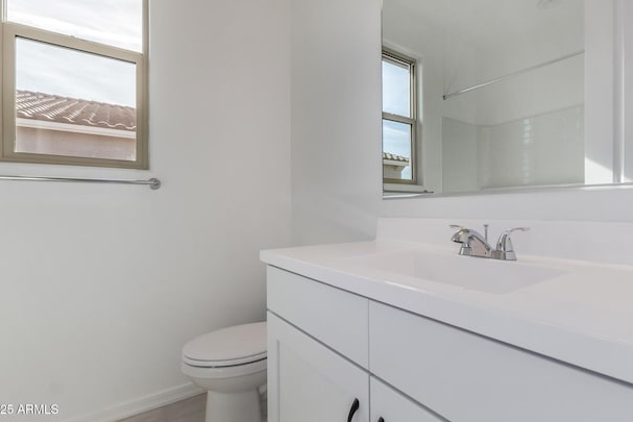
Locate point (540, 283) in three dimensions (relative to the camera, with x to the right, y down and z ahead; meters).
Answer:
(0.39, 0.13, 0.54)

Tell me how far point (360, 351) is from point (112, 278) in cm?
132

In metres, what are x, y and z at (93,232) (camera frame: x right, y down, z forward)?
(-1.01, 0.10, 1.39)

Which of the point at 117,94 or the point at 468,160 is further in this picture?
the point at 117,94

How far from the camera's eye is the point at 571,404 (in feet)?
1.13

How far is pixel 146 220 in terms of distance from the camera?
1509 mm

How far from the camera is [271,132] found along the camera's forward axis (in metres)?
1.89

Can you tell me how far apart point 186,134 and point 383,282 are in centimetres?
142

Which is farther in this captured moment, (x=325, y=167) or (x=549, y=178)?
(x=325, y=167)

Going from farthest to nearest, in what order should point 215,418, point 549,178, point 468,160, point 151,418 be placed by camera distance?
point 151,418 > point 215,418 > point 468,160 > point 549,178

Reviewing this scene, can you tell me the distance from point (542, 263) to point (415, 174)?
20.8 inches

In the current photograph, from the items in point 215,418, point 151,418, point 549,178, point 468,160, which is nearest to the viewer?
point 549,178

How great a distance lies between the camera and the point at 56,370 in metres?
1.33

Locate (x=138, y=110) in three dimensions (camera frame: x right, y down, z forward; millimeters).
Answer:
(-881, -495, 1518)

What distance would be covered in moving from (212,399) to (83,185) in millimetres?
1075

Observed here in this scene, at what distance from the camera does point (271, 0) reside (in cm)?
188

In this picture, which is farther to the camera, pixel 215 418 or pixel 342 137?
pixel 342 137

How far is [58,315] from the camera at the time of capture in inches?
52.4

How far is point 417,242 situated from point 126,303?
4.45 feet

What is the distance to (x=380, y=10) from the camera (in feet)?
4.28

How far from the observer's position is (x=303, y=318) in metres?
0.80

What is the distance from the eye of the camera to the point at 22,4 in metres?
1.30

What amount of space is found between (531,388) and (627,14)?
868mm
